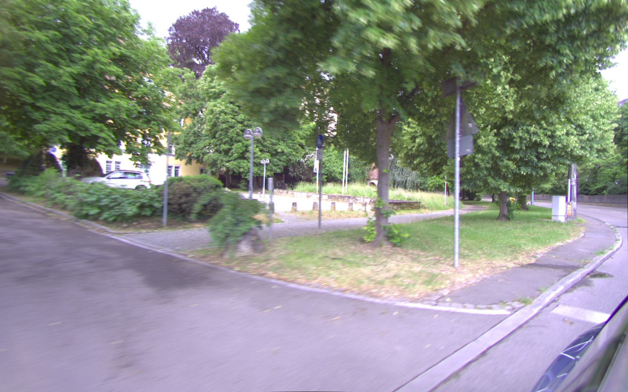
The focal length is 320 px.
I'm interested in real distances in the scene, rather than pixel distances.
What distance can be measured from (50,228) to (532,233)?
548 inches

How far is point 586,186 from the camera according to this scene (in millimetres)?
49760

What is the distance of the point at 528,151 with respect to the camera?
12.0 meters

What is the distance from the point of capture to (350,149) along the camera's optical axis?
11738 mm

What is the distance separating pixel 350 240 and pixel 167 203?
21.6 feet

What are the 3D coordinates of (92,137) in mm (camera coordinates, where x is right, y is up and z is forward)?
(-13918, 3396, 20773)

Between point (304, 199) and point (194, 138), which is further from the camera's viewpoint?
point (194, 138)

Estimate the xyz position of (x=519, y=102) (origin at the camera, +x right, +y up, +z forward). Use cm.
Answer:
(416, 171, 643)

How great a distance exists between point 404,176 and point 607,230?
27.1 m

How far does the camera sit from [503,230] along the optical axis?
10686mm

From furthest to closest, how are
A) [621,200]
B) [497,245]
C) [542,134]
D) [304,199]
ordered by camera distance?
1. [621,200]
2. [304,199]
3. [542,134]
4. [497,245]

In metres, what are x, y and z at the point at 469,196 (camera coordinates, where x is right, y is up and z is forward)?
(32.49, -0.77, 66.11)

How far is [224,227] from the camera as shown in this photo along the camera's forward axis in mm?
6010

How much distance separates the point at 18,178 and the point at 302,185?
25123mm

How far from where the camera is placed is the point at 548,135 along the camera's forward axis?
37.8 feet

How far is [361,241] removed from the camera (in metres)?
7.73

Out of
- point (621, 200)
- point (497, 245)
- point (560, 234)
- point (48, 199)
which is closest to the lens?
point (497, 245)

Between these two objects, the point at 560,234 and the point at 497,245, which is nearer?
the point at 497,245

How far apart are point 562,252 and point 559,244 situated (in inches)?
45.3

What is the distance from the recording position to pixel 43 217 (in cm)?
1046

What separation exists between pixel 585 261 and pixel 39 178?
67.0 feet

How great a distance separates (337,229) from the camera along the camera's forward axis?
32.9 ft

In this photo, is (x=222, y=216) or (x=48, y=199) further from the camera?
(x=48, y=199)
